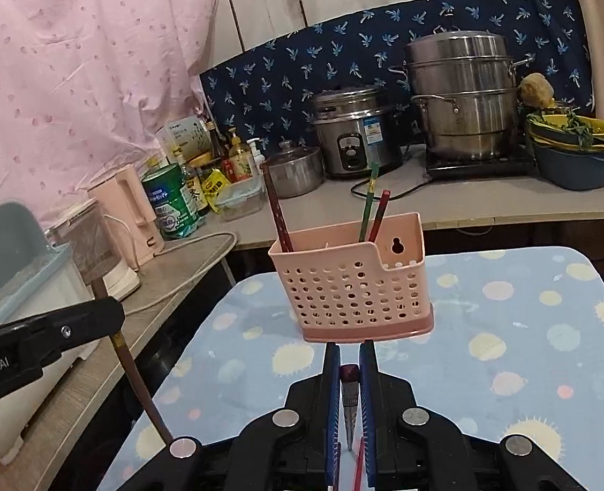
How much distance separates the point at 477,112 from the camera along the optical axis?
0.646 metres

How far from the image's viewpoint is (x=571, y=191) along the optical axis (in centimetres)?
55.5

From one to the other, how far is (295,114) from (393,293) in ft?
3.313

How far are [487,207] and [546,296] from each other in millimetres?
269

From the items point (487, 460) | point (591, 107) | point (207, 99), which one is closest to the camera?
point (487, 460)

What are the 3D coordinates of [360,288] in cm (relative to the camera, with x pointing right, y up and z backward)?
(7.0, -5.2, -39.5)

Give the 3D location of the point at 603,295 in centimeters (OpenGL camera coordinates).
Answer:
(42.1, -6.2, -32.1)

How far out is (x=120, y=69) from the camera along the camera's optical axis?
892 mm

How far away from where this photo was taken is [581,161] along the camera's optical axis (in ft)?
1.630

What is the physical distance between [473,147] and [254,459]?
0.816 metres

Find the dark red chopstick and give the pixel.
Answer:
(350, 410)

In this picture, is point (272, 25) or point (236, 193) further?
point (272, 25)

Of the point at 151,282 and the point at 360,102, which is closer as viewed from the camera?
the point at 151,282

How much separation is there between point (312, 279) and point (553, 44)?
1.057 metres

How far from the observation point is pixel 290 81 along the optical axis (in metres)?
1.138

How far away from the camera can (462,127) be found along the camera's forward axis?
0.681 metres

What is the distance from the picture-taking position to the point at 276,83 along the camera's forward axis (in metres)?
1.160

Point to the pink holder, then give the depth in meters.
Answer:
(354, 281), 0.392 meters

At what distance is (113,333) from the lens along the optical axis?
0.479ft
